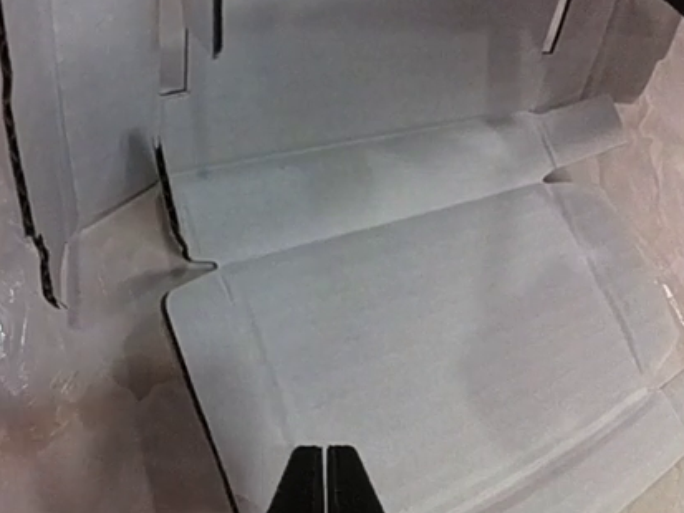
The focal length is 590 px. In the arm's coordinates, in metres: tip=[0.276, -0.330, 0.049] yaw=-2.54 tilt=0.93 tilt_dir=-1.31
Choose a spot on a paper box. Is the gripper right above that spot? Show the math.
Paper box: at (393, 53)
Going straight down, the gripper lands at: (257, 455)
Offset right in the picture: about 0.025 m
Offset up in the picture: about 0.097 m
Picture right, in the arm's axes = (cos(yaw), sin(yaw)) = (cos(-2.54), sin(-2.54)) = (-0.824, -0.566)
Picture up, in the arm's axes = (-sin(yaw), cos(yaw)) = (0.566, -0.824)
Move = offset right * picture right + offset up * picture up = 0.025 * (-0.824, -0.566) + 0.097 * (0.566, -0.824) = (0.034, -0.094) m
Target = tip + move = (0.276, -0.330) + (0.034, -0.094) = (0.310, -0.424) m
Length of the move = sqrt(0.034^2 + (-0.094)^2) = 0.100 m
Lined up (within 0.02 m)? 0.100 >= 0.02, so no
